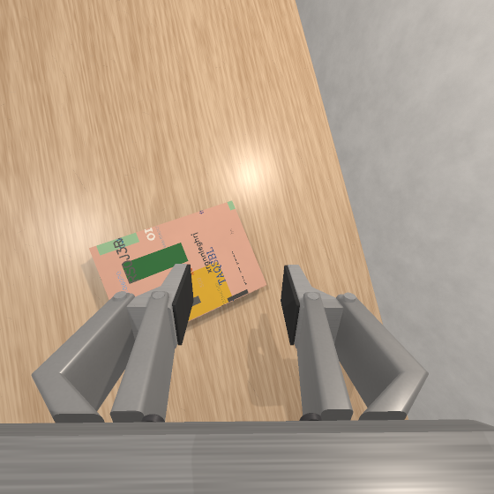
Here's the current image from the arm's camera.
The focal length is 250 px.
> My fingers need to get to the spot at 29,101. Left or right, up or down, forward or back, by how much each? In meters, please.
0.284 m to the left; 0.101 m up; 0.284 m forward
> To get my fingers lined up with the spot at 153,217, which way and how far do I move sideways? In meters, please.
0.124 m to the left
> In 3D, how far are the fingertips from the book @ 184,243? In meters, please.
0.217 m
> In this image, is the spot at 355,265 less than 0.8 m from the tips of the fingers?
Yes
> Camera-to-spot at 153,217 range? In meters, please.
0.354 m
